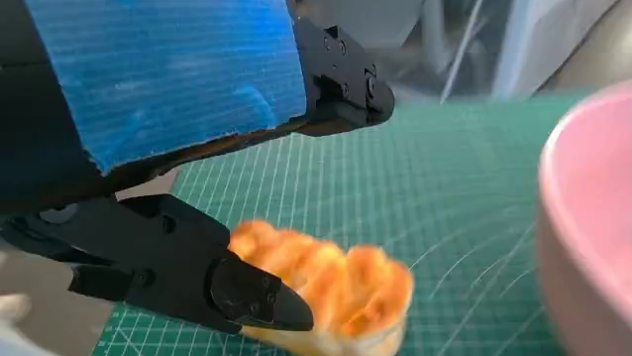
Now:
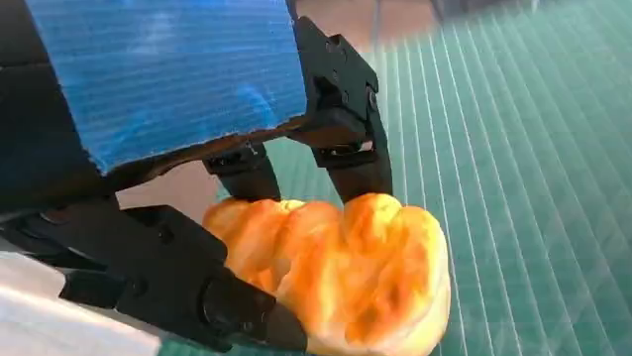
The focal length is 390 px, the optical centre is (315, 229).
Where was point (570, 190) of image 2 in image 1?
[452, 253]
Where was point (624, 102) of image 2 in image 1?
[495, 192]
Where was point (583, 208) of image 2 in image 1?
[459, 268]
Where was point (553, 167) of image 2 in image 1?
[443, 233]
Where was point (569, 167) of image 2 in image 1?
[453, 235]
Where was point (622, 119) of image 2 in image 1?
[492, 205]
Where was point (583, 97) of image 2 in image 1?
[470, 183]
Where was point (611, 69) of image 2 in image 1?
[490, 165]
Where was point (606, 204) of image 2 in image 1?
[474, 267]
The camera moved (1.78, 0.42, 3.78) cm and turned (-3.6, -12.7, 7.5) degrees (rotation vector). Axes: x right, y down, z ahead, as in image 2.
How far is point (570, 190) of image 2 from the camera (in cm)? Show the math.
Same point in image 1: (452, 253)
Lens distortion: small
Corrected for the turn = (452, 253) rotated by (3.6, 12.7, -7.5) degrees = (560, 204)
Shift in y = 204 - 190 = 14 px
Pixels from centre = 204 - 229 = -25 px
Depth = (focal length × move down - pixels from centre × move ahead) / shift = (390 × 0.42 - (-25) × 3.78) / 14 = (163.8 - (-94.5)) / 14 = 258.3 / 14 = 18.4 cm
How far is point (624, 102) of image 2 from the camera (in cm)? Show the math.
Same point in image 1: (495, 192)
Lens distortion: small
Corrected for the turn = (495, 192) rotated by (3.6, 12.7, -7.5) degrees = (607, 127)
Shift in y = 127 - 102 = 25 px
Pixels from centre = 127 - 229 = -102 px
Depth = (focal length × move down - pixels from centre × move ahead) / shift = (390 × 0.42 - (-102) × 3.78) / 25 = (163.8 - (-385.56)) / 25 = 549.36 / 25 = 22.0 cm
